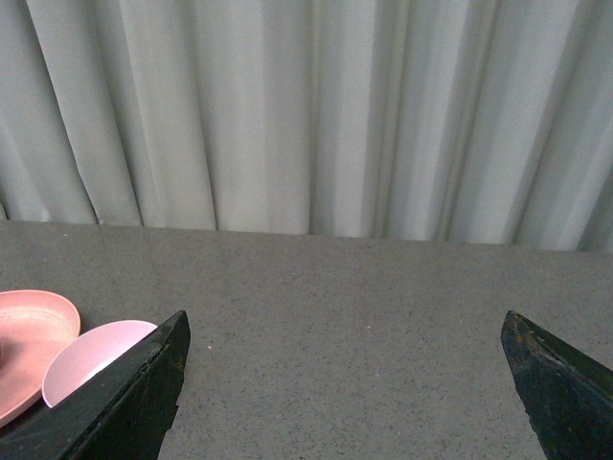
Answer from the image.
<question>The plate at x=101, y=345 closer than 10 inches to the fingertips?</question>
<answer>No</answer>
